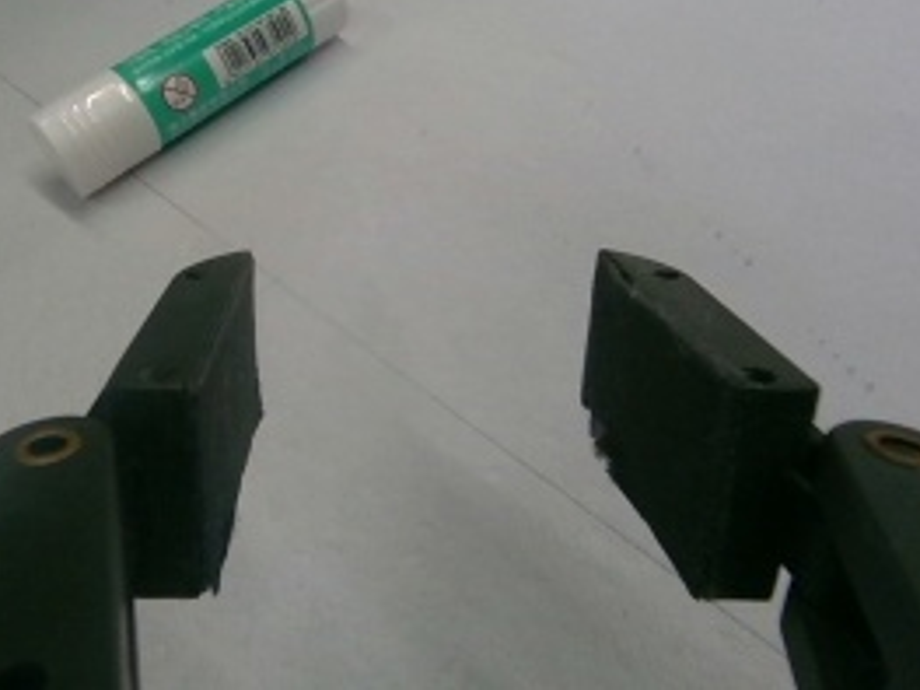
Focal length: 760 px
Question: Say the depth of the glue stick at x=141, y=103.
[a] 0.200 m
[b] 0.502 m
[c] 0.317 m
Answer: a

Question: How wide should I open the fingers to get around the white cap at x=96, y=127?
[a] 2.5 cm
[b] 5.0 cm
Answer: a

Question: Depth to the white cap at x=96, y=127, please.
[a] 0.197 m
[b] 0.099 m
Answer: a

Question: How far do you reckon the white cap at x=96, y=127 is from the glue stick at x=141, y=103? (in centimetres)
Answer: 1.3 cm.

